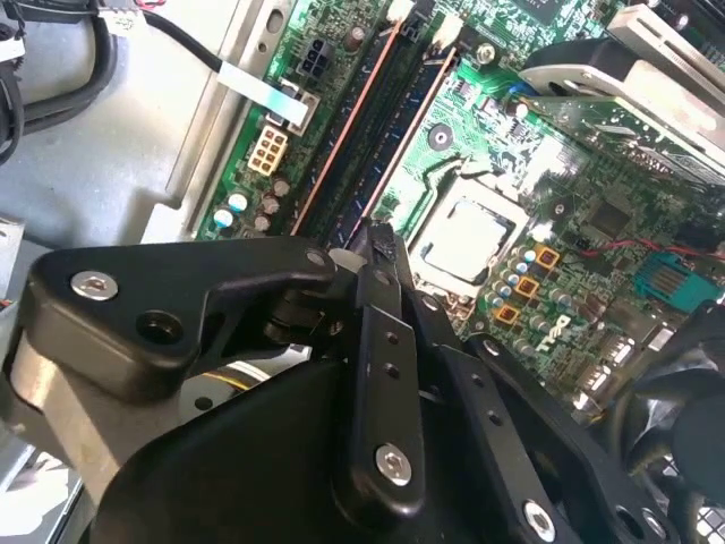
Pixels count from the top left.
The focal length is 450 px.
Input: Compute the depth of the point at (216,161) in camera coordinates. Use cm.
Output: 20.5 cm.
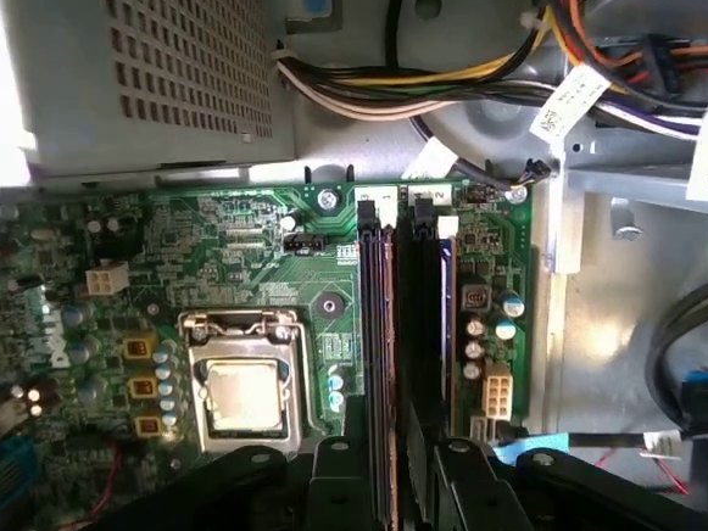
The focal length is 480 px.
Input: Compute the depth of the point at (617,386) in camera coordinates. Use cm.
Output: 21.9 cm.
